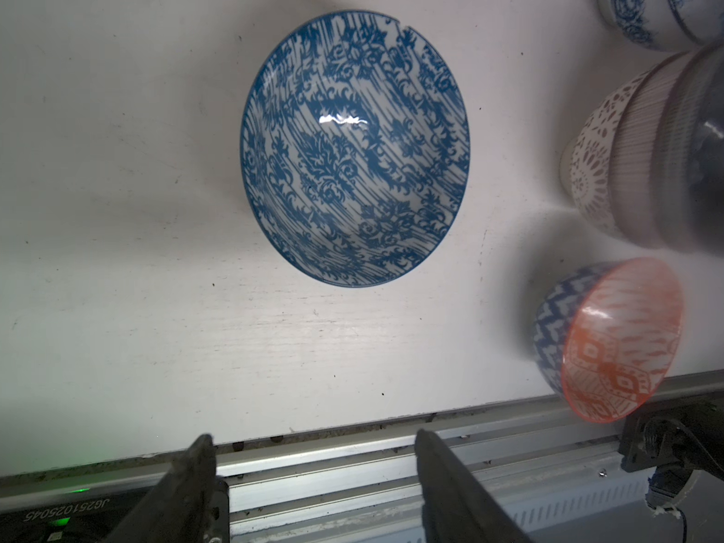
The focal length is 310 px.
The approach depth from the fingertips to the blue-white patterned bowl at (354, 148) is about 14.3 cm.
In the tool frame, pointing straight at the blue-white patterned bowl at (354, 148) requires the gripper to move up.
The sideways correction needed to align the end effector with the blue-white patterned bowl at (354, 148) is 2.1 cm to the right.
